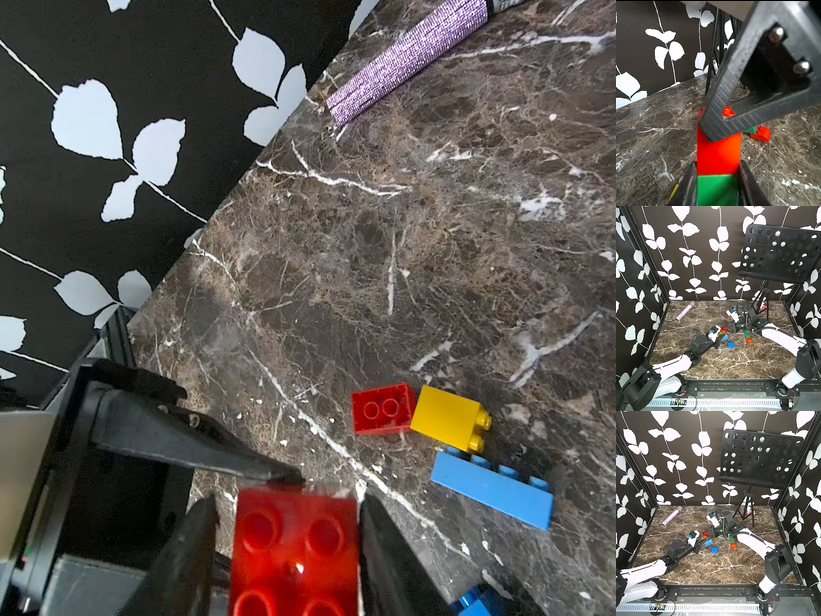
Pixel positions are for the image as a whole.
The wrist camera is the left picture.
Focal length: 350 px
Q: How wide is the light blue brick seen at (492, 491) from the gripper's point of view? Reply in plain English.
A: Edge to edge, the light blue brick seen at (492, 491) spans 2.4 centimeters.
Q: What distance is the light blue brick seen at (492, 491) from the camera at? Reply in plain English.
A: Looking through the camera, the light blue brick seen at (492, 491) is about 21.1 centimeters away.
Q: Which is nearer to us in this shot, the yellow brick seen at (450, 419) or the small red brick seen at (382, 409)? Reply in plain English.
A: Between the yellow brick seen at (450, 419) and the small red brick seen at (382, 409), the one closer to the camera is the yellow brick.
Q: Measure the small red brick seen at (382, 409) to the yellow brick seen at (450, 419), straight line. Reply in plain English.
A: Between the small red brick seen at (382, 409) and the yellow brick seen at (450, 419), the distance is 5.4 centimeters.
